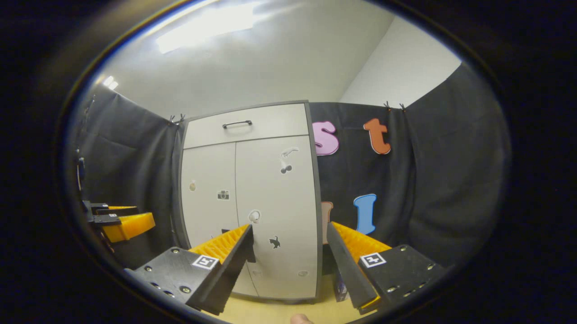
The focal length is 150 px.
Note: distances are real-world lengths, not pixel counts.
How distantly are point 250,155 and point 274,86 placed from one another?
208.9cm

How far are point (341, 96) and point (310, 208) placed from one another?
8.937 feet

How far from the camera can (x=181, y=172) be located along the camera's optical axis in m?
0.45

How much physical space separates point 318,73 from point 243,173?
2.21m

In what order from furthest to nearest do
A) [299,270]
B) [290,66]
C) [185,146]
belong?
[290,66] → [185,146] → [299,270]

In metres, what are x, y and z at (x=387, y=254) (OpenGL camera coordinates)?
(0.065, -0.067, -0.060)

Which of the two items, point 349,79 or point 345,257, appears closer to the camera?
point 345,257

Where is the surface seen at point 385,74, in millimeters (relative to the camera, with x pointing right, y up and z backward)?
(1129, 1206, -1074)

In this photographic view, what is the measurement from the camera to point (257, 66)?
1.53m

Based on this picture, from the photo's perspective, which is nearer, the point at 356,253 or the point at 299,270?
the point at 356,253

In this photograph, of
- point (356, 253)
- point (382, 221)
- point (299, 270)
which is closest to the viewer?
point (356, 253)

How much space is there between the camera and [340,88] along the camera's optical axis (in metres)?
2.17

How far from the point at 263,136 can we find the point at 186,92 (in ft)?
7.33

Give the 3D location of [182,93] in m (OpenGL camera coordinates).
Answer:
(-1.709, 1.296, -1.578)

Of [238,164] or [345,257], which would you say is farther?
[238,164]

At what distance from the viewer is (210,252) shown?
80mm

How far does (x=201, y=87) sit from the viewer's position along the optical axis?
1.60 meters

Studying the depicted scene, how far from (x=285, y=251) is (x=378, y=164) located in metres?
0.74

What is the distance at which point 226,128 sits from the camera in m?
0.52

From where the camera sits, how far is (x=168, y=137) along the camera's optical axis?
30.31 inches

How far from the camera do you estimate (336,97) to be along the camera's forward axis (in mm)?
2428

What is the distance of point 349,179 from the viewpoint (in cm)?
75.5

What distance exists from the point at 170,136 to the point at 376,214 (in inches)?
60.04
